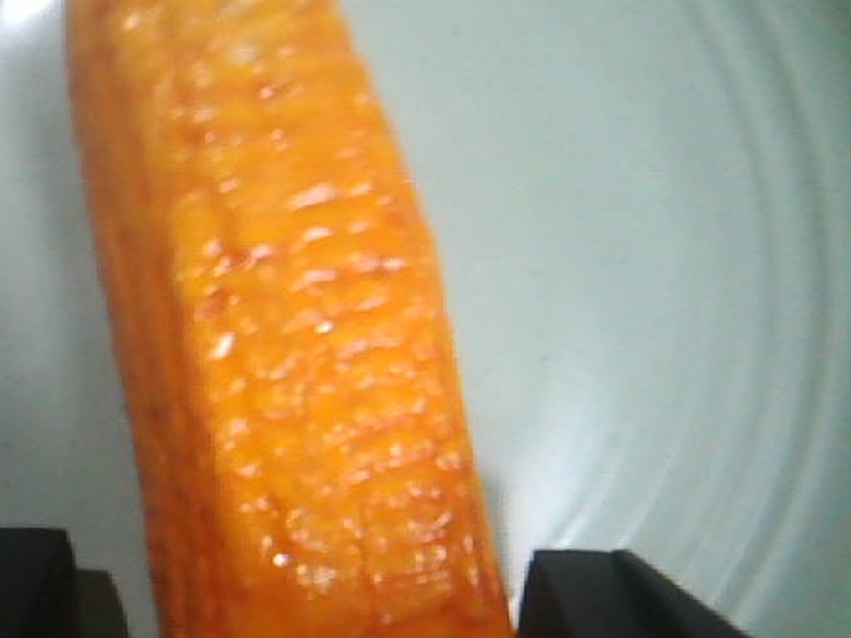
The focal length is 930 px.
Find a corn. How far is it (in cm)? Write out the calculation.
Position in the image: (299, 454)
Opposite edges: (138, 458), (462, 404)
Size in the image = √((462 - 138)² + (458 - 404)²) = 328 px
Physical size ≈ 3.7 cm
Distance = focal length · physical size / size in the image = 930 · 3.7 / 328 = 10.5 cm
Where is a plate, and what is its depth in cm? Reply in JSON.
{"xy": [698, 262], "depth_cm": 14.6}
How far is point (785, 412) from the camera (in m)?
0.14
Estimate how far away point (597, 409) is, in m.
0.14
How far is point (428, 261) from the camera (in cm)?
10.5
